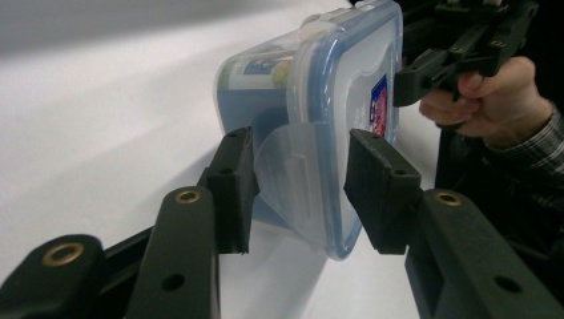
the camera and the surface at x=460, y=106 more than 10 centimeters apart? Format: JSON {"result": true}
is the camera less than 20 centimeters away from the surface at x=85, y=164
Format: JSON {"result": true}
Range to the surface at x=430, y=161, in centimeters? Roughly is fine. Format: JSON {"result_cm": 35}
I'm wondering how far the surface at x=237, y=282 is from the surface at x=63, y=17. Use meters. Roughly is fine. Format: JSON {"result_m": 0.16}
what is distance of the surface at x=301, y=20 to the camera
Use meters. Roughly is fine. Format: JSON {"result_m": 0.33}
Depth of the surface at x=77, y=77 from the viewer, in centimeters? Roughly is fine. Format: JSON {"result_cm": 13}
